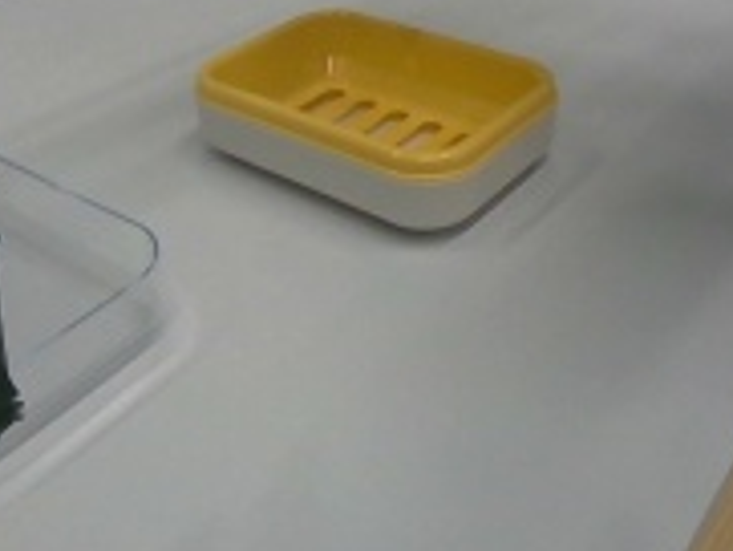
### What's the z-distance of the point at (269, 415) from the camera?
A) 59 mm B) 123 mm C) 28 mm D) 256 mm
D)

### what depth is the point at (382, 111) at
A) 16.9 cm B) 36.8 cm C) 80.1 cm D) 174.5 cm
B)

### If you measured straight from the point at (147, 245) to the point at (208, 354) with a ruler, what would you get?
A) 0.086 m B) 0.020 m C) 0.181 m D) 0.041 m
D)

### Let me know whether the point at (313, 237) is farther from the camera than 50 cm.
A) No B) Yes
A)

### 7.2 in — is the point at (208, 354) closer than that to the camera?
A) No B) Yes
A)

